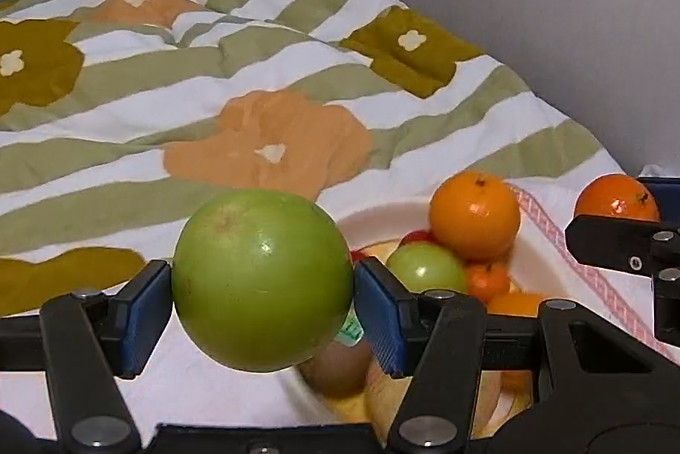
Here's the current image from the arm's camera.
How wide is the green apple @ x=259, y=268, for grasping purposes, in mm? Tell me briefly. To fit around the green apple @ x=259, y=268, the fingers should spread 47 mm.
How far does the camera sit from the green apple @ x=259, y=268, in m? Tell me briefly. Seen from the camera, the green apple @ x=259, y=268 lies at a depth of 0.131 m.
